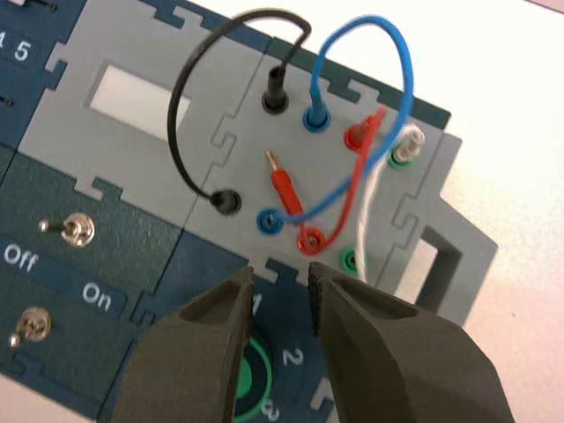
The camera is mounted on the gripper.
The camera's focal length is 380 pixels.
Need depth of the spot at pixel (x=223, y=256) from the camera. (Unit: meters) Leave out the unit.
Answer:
0.188
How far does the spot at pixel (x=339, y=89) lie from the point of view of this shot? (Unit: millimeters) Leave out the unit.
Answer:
192
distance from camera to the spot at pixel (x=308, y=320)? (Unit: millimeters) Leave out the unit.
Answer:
187
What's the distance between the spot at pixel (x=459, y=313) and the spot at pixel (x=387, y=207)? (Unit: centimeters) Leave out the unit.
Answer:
6.3
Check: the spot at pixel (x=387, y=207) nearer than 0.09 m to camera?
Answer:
no
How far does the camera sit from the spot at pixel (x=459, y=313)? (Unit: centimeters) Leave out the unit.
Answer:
18.9
